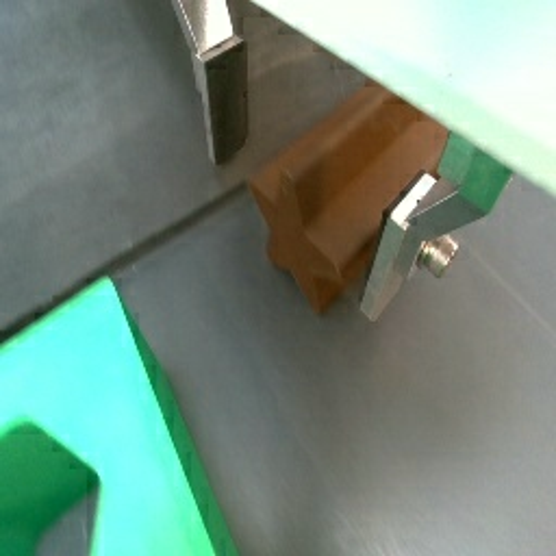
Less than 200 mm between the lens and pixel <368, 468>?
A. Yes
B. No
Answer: A
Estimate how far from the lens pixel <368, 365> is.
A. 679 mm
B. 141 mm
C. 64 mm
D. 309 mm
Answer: B
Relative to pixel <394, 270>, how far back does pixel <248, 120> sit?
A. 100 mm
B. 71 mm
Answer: B
